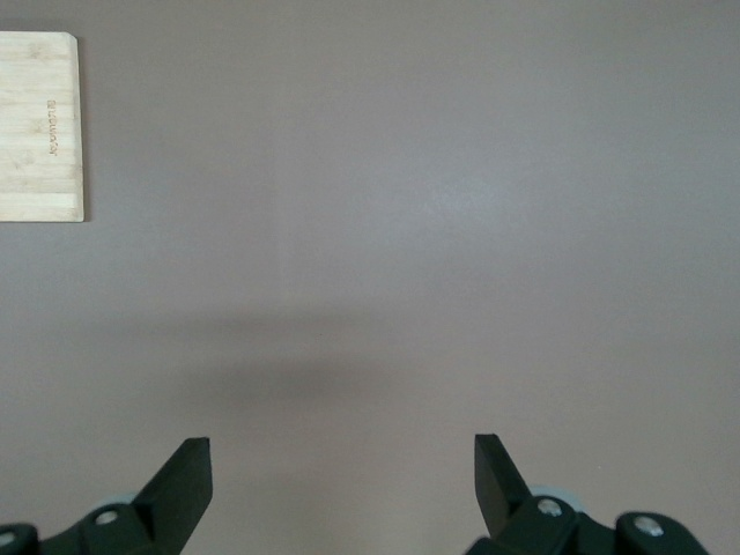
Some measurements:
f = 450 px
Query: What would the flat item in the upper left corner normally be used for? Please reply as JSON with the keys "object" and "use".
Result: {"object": "wooden board", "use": "cutting or serving food"}
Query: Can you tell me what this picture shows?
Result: A mostly empty grey surface with part of a pale wooden board at the upper left and two black gripper fingers at the bottom edge.
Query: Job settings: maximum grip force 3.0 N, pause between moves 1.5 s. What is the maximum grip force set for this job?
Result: The maximum grip force is set to 3.0 N.
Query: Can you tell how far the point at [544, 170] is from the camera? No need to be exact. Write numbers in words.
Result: Fifty-nine centimetres
